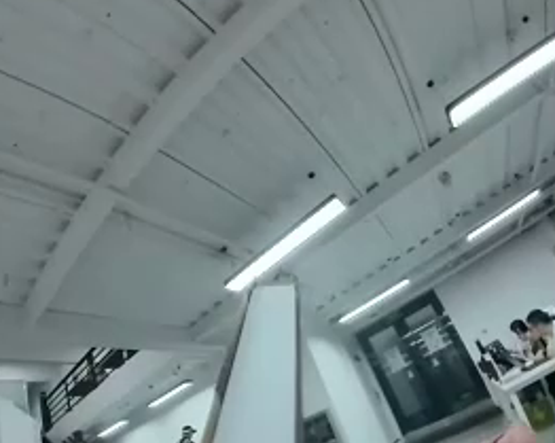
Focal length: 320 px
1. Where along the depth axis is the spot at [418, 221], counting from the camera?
4.154 metres
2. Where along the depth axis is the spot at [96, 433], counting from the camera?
4.298 metres
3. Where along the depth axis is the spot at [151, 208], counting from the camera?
2.150 metres
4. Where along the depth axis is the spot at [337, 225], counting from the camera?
3.287 metres
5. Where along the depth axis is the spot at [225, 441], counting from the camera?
0.087 metres
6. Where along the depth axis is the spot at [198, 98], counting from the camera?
1.680 metres
